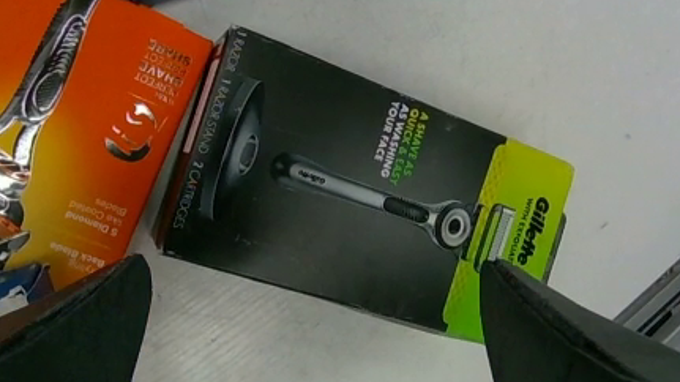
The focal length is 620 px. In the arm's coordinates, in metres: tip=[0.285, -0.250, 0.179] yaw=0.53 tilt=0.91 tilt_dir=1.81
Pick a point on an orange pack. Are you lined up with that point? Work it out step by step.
Orange pack: pixel (33, 128)
Where the gripper would land if lowered vertically: (235, 233)
Offset right in the image ≈ -0.077 m
Offset up in the image ≈ 0.043 m
Image right, in the arm's axes = (cos(yaw), sin(yaw)) = (cos(0.53), sin(0.53)) = (0.863, 0.506)
Image up, in the arm's axes = (-sin(yaw), cos(yaw)) = (-0.506, 0.863)
Move = offset right × image right + offset up × image up = -0.077 × (0.863, 0.506) + 0.043 × (-0.506, 0.863) = (-0.088, -0.002) m
Goal = tip + move = (0.285, -0.250) + (-0.088, -0.002) = (0.197, -0.252) m
Length of the move = √((-0.088)² + (-0.002)²) = 0.088 m
Lined up (within 0.02 m)? 0.088 ≥ 0.02, so no
